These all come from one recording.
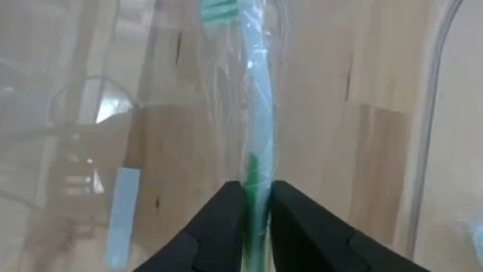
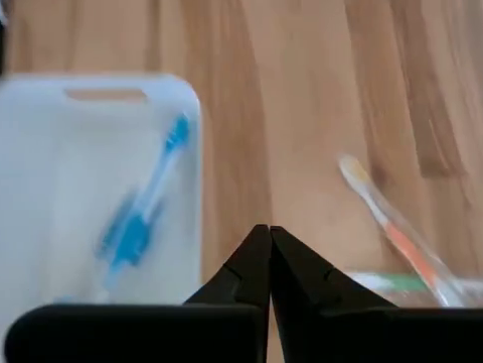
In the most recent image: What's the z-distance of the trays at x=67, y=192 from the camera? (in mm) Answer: It's about 264 mm away.
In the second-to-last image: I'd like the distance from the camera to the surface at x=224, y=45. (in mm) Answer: Looks like 168 mm.
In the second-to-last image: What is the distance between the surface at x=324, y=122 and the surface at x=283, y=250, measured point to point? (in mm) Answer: Looks like 102 mm.
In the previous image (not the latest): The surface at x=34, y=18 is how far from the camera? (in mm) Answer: 153 mm.
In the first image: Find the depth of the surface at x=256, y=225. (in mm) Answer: The camera is 101 mm from the surface at x=256, y=225.
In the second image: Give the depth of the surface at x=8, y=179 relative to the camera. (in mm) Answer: Around 222 mm.
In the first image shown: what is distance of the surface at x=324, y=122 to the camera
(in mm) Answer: Approximately 181 mm.
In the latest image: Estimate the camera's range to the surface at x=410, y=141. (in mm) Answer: Depth: 286 mm.
